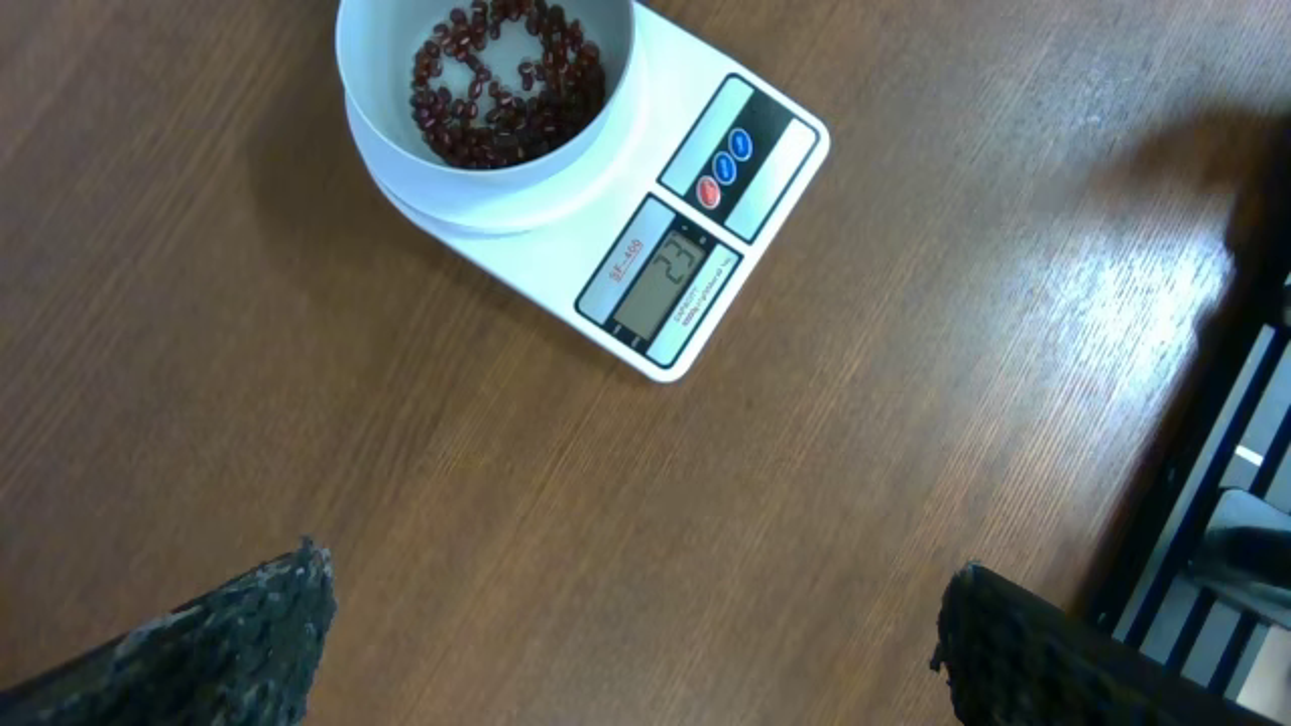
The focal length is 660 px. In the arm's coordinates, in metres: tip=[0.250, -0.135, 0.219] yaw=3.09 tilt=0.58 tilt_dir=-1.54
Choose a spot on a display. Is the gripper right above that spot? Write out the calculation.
Display: at (674, 263)
Going straight down, the gripper lands at: (666, 489)
Offset right in the image ≈ 0.003 m
Offset up in the image ≈ 0.108 m
Image right, in the arm's axes = (cos(yaw), sin(yaw)) = (cos(3.09), sin(3.09)) = (-0.999, 0.052)
Image up, in the arm's axes = (-sin(yaw), cos(yaw)) = (-0.052, -0.999)
Move = offset right × image right + offset up × image up = 0.003 × (-0.999, 0.052) + 0.108 × (-0.052, -0.999) = (-0.009, -0.108) m
Target = tip + move = (0.250, -0.135) + (-0.009, -0.108) = (0.241, -0.243) m
Length of the move = √((-0.009)² + (-0.108)²) = 0.108 m
Lined up (within 0.02 m)? 0.108 ≥ 0.02, so no
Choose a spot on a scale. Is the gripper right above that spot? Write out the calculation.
Scale: at (630, 240)
Going straight down, the gripper lands at: (666, 489)
Offset right in the image ≈ -0.018 m
Offset up in the image ≈ 0.118 m
Image right, in the arm's axes = (cos(yaw), sin(yaw)) = (cos(3.09), sin(3.09)) = (-0.999, 0.052)
Image up, in the arm's axes = (-sin(yaw), cos(yaw)) = (-0.052, -0.999)
Move = offset right × image right + offset up × image up = -0.018 × (-0.999, 0.052) + 0.118 × (-0.052, -0.999) = (0.012, -0.119) m
Target = tip + move = (0.250, -0.135) + (0.012, -0.119) = (0.262, -0.254) m
Length of the move = √(0.012² + (-0.119)²) = 0.120 m
Lined up (within 0.02 m)? 0.120 ≥ 0.02, so no
